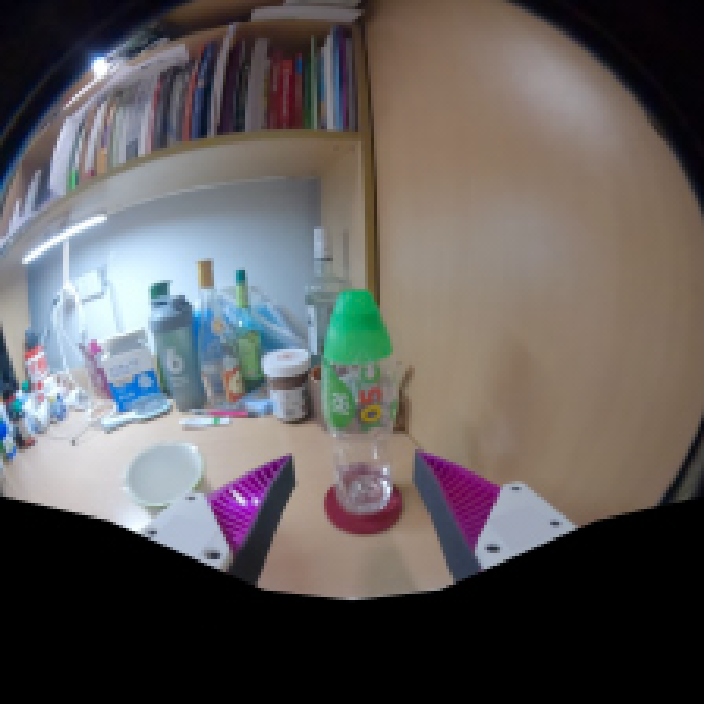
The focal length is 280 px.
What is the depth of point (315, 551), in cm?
22.1
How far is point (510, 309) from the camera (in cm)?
20.2
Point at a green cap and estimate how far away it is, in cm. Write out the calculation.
Position in the image: (356, 334)
Edges: (358, 290), (358, 363)
Apparent size = 363 - 290 = 73 px
Real size ≈ 5.3 cm
Depth = focal length * real size / apparent size = 280 * 5.3 / 73 = 20.3 cm
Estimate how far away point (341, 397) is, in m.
0.21
